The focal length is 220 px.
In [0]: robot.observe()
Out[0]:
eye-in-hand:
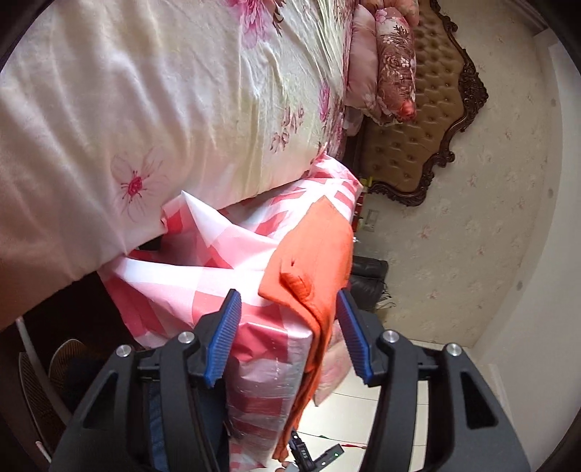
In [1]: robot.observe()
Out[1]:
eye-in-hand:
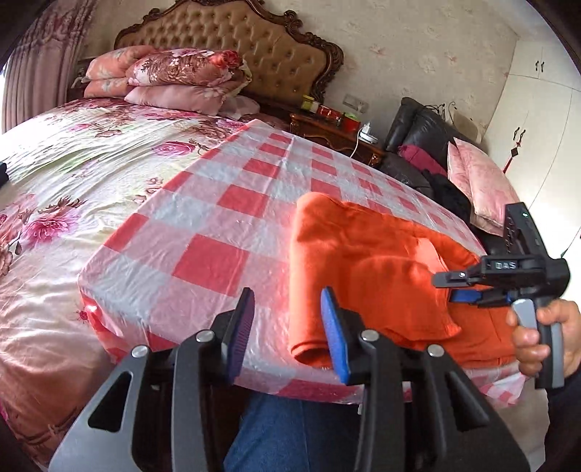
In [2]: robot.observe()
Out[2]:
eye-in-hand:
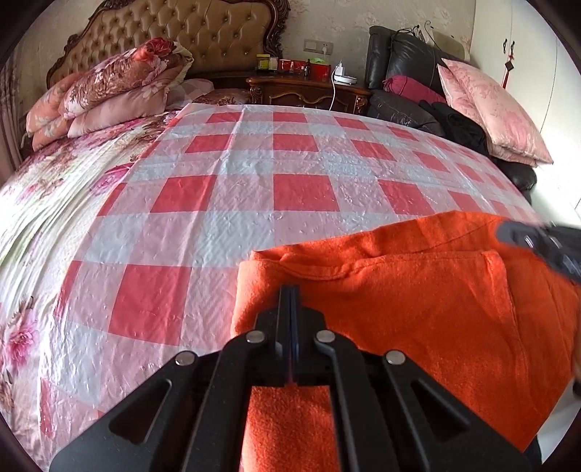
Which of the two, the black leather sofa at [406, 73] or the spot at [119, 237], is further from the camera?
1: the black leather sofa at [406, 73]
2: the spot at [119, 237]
1: the black leather sofa at [406, 73]
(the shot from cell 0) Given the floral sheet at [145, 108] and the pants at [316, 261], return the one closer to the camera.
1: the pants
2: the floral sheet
2: the floral sheet
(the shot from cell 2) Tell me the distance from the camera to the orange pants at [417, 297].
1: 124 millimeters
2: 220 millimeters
1: 124 millimeters
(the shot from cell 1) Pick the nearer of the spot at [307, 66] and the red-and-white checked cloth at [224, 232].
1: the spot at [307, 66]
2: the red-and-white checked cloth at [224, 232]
2: the red-and-white checked cloth at [224, 232]
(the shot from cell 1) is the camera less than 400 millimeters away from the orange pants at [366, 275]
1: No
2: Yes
2: Yes
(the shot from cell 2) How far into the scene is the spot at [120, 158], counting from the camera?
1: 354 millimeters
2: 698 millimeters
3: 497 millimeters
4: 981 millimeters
3: 497 millimeters
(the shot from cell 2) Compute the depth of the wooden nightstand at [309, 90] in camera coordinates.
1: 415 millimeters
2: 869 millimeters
2: 869 millimeters
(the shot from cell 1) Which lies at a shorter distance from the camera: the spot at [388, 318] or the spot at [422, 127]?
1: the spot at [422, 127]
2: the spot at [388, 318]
2: the spot at [388, 318]
